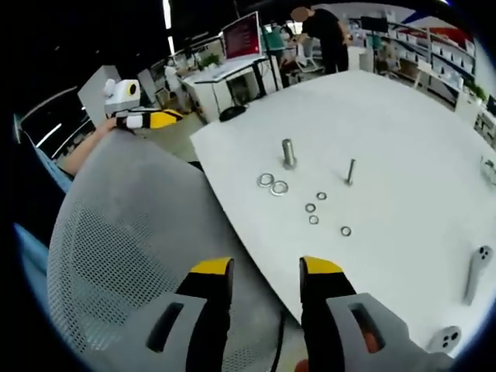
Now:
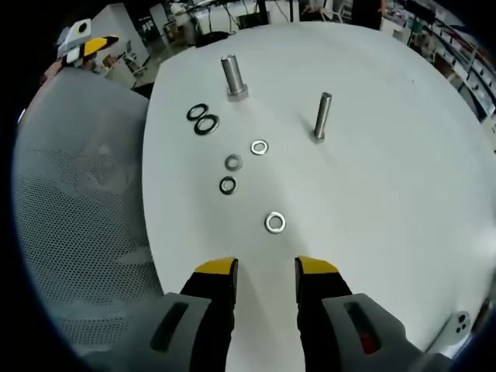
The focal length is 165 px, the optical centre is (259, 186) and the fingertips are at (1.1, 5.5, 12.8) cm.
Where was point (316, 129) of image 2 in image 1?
[349, 178]
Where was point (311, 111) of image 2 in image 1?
[341, 167]
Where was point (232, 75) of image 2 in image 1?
[289, 154]
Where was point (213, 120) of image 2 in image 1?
[283, 184]
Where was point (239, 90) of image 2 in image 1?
[292, 162]
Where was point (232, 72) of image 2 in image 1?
[289, 152]
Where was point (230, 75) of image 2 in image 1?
[288, 154]
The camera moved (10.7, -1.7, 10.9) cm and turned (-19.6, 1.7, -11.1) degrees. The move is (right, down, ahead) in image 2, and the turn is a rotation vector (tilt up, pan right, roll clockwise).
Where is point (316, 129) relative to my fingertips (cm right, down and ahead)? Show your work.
In image 1: (349, 178)
Lens distortion: too large to triangulate
Depth ≈ 15.3 cm
Right of the camera ≈ 5.7 cm
Down from the camera ≈ -5.7 cm
Offset = (right, down, depth) - fingertips = (5.7, -5.7, 15.3) - (1.1, 5.5, 12.8) = (4.6, -11.2, 2.5) cm
Between the fingers? no
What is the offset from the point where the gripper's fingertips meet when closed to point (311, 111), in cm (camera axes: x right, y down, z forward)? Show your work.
In image 1: (341, 167)
Lens distortion: too large to triangulate
Depth ≈ 18.1 cm
Right of the camera ≈ 6.4 cm
Down from the camera ≈ -9.1 cm
Offset = (right, down, depth) - fingertips = (6.4, -9.1, 18.1) - (1.1, 5.5, 12.8) = (5.3, -14.6, 5.3) cm
Between the fingers? no
